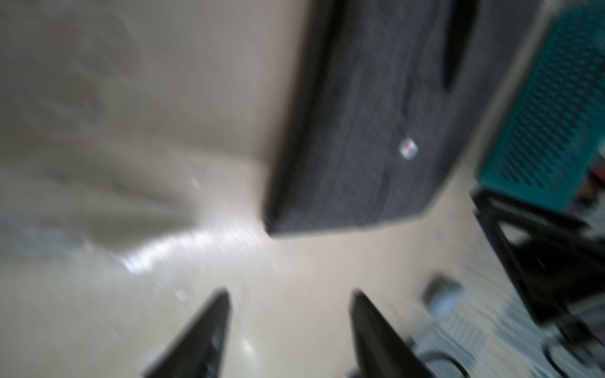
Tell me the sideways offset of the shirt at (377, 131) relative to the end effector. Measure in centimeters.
Right by 5.2cm
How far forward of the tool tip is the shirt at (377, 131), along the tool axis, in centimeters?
Approximately 6.1cm
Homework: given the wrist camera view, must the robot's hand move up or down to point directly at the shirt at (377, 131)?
Up
